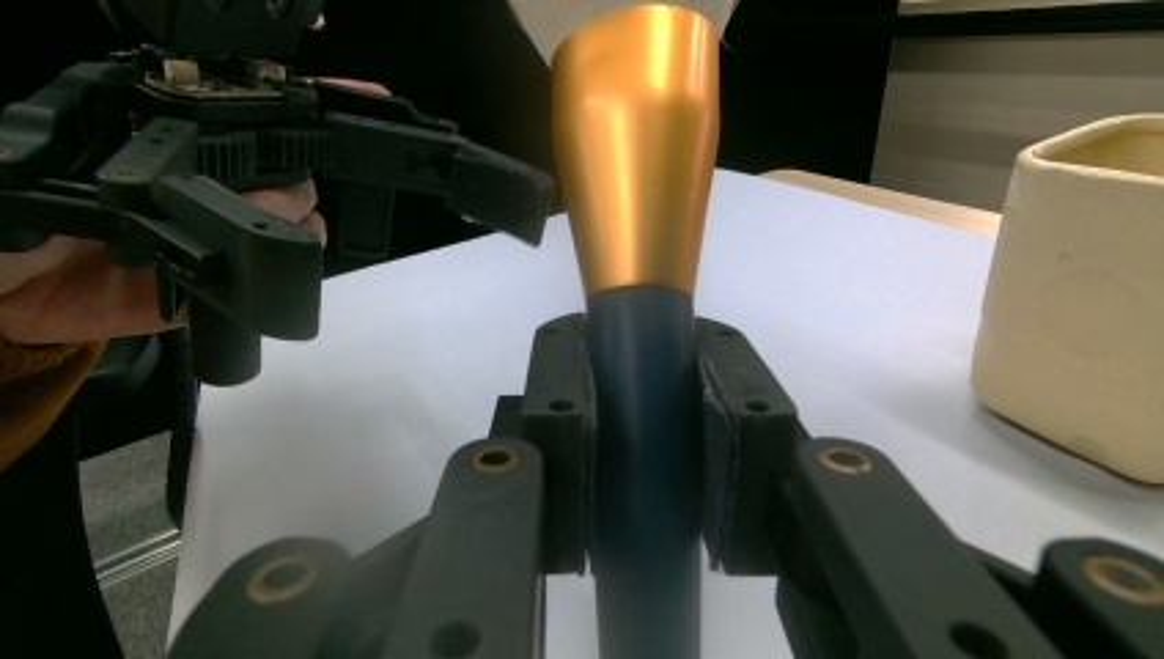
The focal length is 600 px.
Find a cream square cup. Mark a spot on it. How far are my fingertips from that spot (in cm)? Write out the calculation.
Where the fingertips would meet: at (628, 363), depth ≈ 11.2 cm
Cream square cup: at (1069, 350), depth ≈ 21.0 cm
Forward = object depth - fingertip depth = 21.0 - 11.2 = 9.8 cm
Right of the fingertips ≈ 16.5 cm
Down from the fingertips ≈ 0.1 cm
Distance = √(forward² + right² + down²) = √(9.8² + 16.5² + 0.1²) = 19.2 cm
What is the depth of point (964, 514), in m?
0.211
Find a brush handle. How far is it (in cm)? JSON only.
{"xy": [641, 319], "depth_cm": 8.0}
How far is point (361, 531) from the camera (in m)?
0.244
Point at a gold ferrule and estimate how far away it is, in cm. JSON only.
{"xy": [635, 61], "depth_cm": 8.1}
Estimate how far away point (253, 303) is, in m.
0.116
